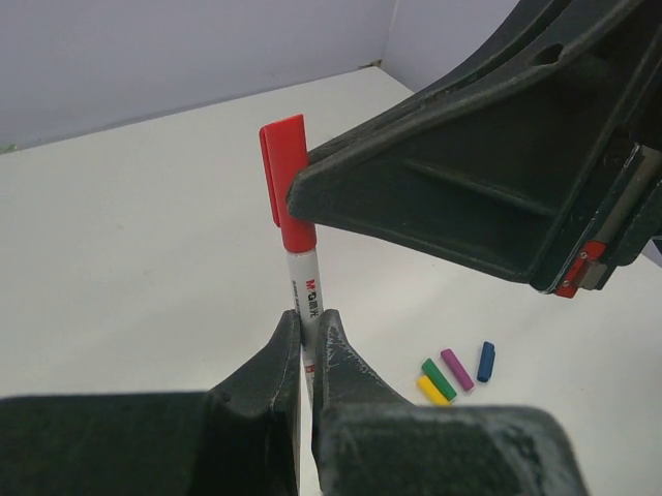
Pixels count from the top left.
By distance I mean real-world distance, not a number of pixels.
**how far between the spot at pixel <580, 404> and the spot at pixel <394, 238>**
It comes to 38.0 cm.

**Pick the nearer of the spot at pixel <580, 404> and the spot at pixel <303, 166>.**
The closer one is the spot at pixel <303, 166>.

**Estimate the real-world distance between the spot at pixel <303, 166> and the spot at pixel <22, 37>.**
I'd say 51.7 cm.

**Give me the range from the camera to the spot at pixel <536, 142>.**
That's 11.7 cm.

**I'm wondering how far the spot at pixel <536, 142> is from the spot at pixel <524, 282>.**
4.4 cm

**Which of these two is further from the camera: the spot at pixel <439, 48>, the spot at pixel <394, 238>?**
The spot at pixel <439, 48>.

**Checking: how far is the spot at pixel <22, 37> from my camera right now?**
Estimated at 44.5 cm.

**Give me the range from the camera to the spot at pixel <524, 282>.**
The spot at pixel <524, 282> sits about 12.9 cm away.

